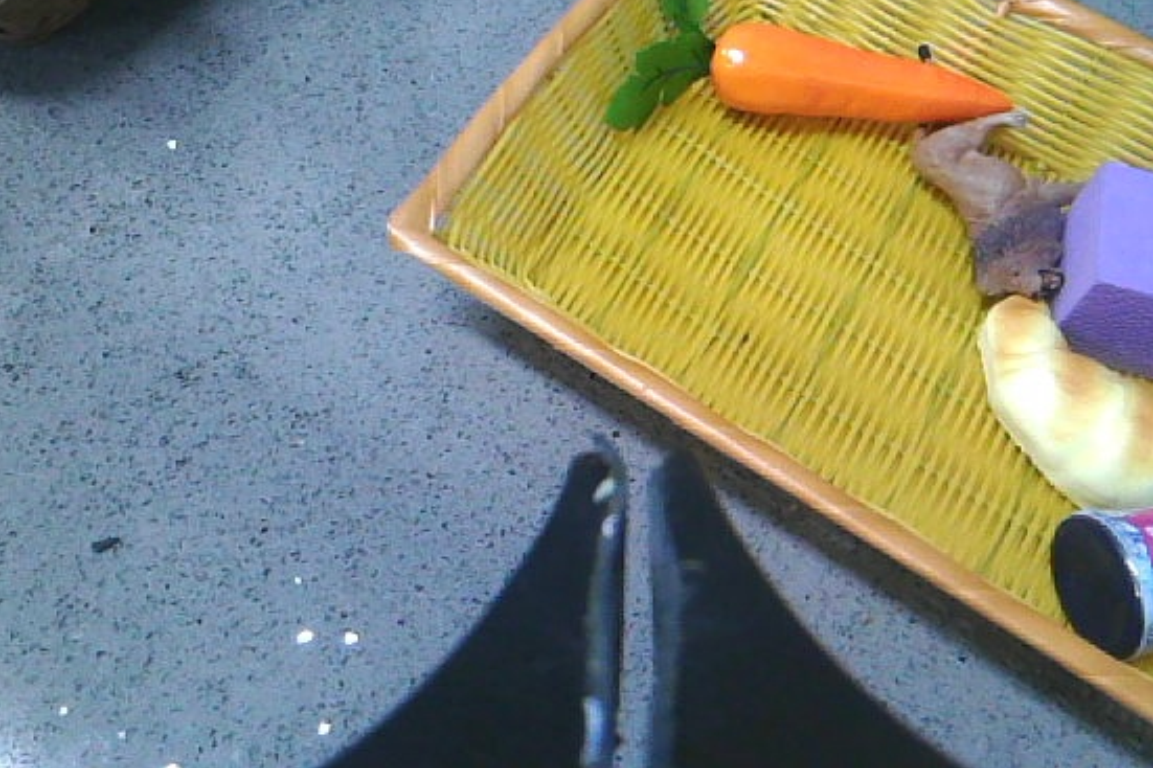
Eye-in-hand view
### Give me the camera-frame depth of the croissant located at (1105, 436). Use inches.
Approx. 14.7 inches

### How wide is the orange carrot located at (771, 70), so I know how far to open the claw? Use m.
Approx. 0.031 metres

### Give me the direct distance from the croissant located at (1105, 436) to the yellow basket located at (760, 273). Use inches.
Approx. 5.8 inches

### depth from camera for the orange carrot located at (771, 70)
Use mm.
Approx. 462 millimetres

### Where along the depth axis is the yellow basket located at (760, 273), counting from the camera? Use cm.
Approx. 44.3 centimetres

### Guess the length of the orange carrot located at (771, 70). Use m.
Approx. 0.126 metres

